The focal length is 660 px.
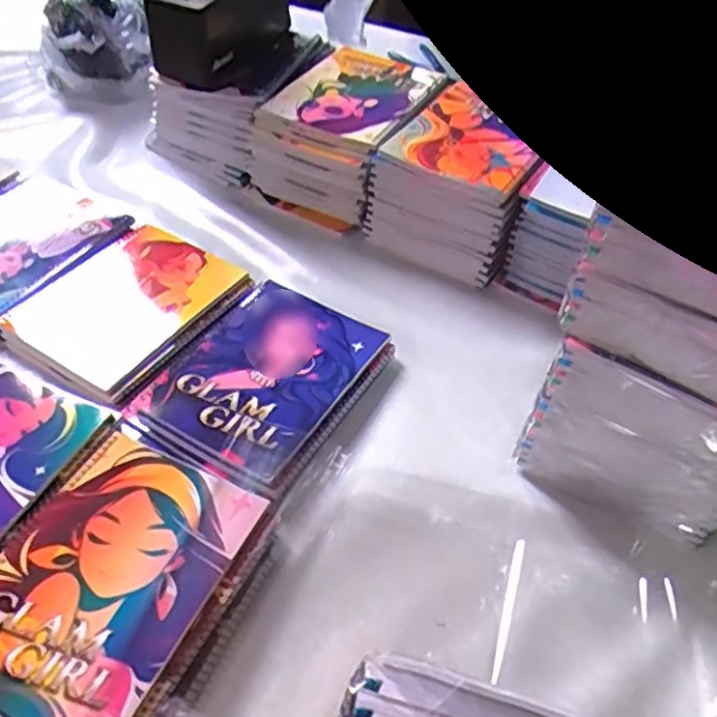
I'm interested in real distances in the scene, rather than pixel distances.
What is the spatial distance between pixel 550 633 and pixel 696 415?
188mm

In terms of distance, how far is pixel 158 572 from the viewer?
463mm

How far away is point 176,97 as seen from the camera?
0.756 metres

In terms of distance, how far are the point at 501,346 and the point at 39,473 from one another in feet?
1.449

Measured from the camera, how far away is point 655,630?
18.69 inches

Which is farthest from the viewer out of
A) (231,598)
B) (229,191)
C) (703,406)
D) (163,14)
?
(229,191)

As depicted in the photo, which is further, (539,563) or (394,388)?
(394,388)

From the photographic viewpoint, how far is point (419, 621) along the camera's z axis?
478 millimetres

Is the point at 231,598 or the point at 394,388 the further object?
the point at 394,388

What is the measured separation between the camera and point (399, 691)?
0.853 feet

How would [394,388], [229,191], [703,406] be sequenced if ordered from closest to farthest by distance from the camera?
1. [703,406]
2. [394,388]
3. [229,191]

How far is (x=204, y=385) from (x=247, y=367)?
4.4cm

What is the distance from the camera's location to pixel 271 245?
0.743 metres

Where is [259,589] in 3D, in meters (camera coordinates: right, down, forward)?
(-0.072, 0.167, 0.473)

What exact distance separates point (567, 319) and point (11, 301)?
1.684ft

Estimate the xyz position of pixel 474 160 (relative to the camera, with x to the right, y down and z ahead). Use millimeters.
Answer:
(119, -203, 672)

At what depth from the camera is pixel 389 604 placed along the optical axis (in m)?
0.484

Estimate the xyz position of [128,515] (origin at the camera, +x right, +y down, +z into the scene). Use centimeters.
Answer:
(-17.3, 11.8, 49.2)

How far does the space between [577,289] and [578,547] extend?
0.730 ft

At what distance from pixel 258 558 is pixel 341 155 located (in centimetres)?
42.2

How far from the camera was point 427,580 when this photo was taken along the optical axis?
0.497m

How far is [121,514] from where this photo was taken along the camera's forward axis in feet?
1.613

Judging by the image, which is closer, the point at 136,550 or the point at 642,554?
the point at 136,550
